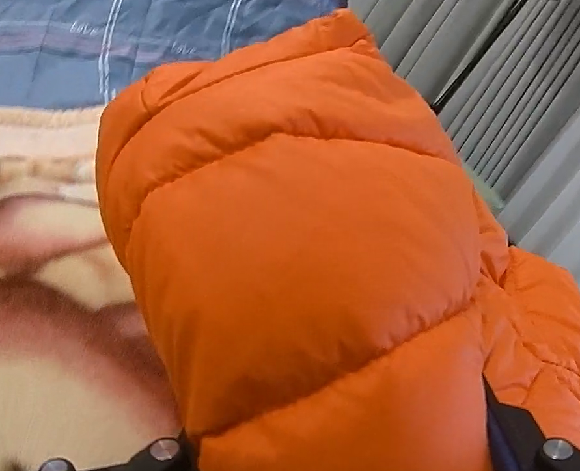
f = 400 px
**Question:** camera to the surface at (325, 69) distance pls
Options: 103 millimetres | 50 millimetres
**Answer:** 103 millimetres

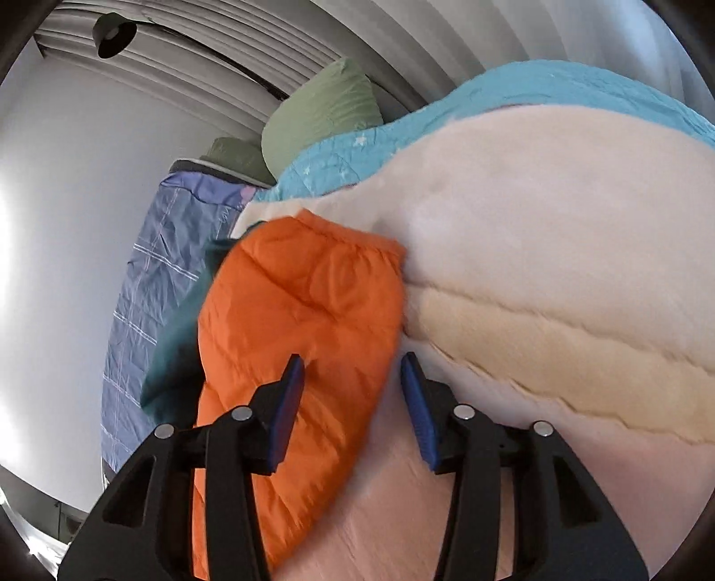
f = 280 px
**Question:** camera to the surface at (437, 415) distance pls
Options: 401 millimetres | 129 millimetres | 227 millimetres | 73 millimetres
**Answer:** 73 millimetres

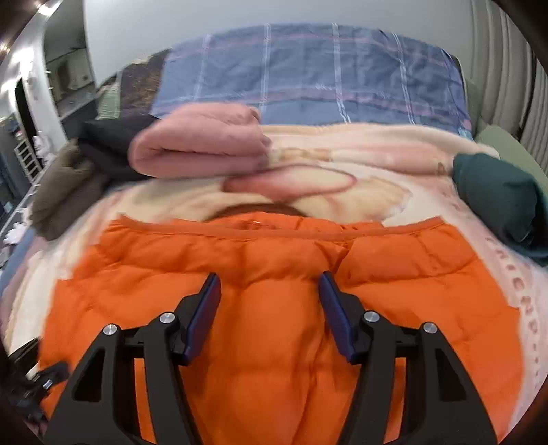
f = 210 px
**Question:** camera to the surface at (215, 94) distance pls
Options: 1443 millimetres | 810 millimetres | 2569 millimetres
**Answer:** 810 millimetres

